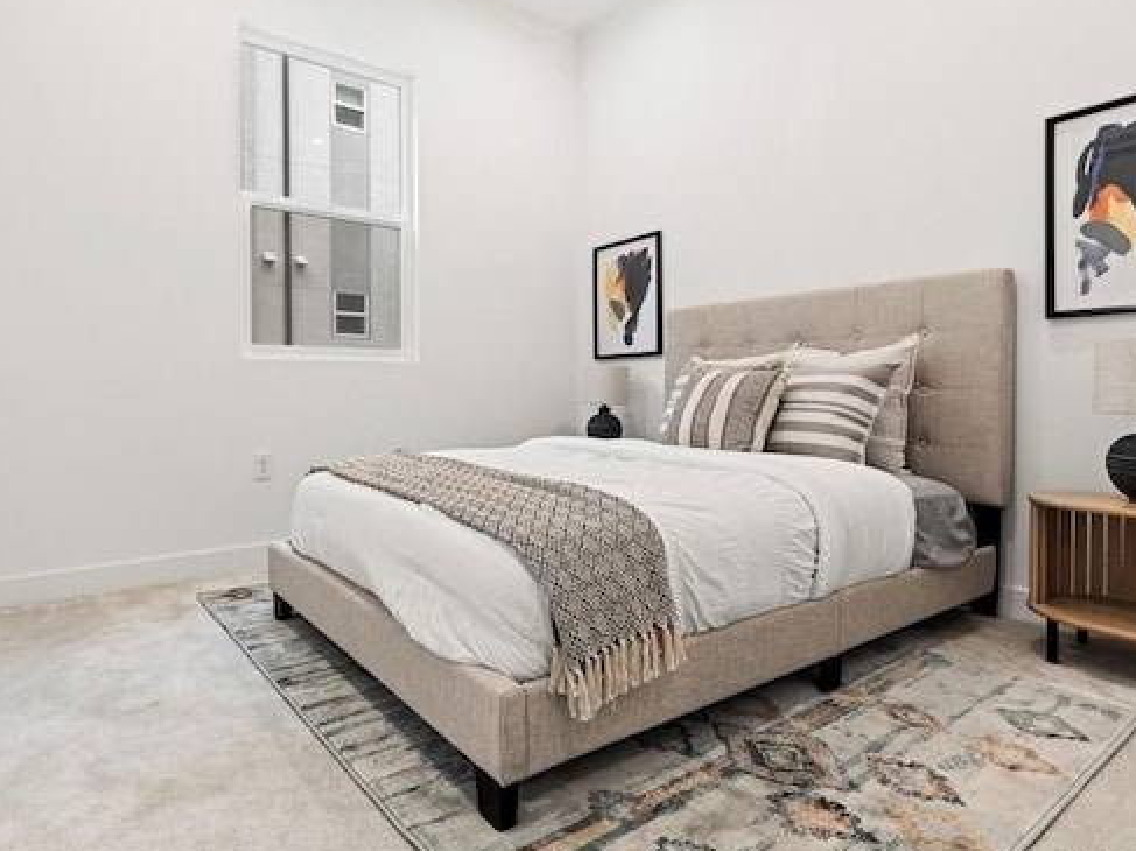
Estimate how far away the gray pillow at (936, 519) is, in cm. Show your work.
Endpoints: (931, 478), (948, 568)
True size ≈ 31.6 cm
Apparent size = √((948 - 931)² + (568 - 478)²) = 92 px
Focal length ≈ 710 px
Distance from the camera = focal length · true size / apparent size = 710 · 31.6 / 92 = 243.9 cm
